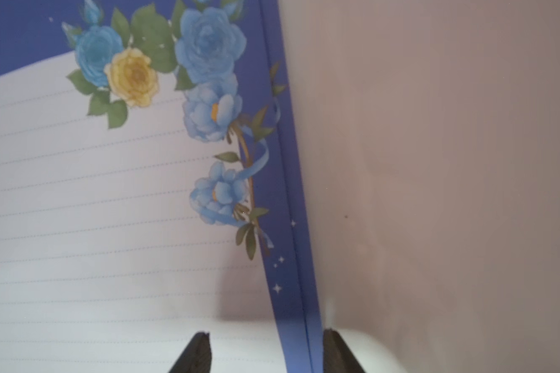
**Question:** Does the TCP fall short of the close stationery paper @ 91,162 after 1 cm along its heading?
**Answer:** Yes.

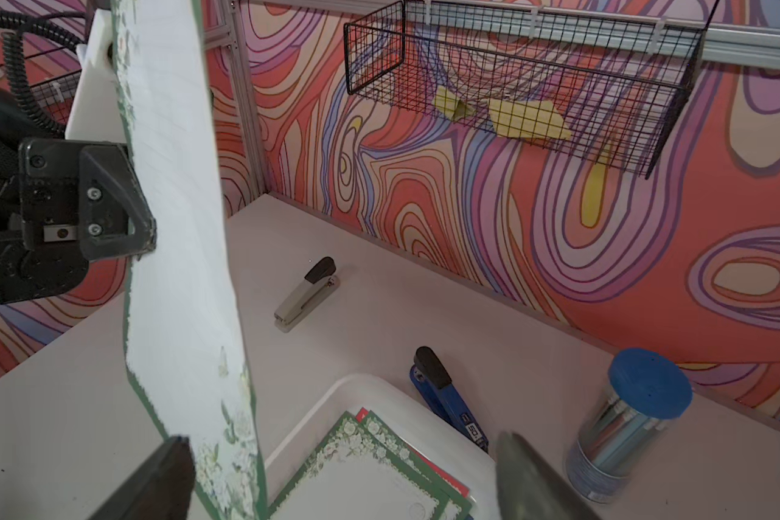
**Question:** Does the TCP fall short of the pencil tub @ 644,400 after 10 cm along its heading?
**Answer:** Yes.

